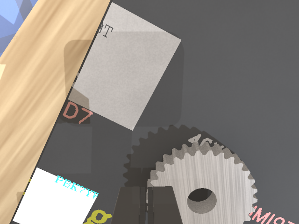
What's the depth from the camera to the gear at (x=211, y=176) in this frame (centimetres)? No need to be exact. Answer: 13 cm.
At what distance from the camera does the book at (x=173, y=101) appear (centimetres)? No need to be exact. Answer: 13 cm.
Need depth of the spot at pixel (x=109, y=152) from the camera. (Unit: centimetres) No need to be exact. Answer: 14 cm.
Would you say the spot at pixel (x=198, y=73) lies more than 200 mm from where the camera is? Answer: No.
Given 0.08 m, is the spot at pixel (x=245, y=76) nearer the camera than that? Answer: No.
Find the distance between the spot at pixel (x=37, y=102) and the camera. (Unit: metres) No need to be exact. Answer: 0.16 m.
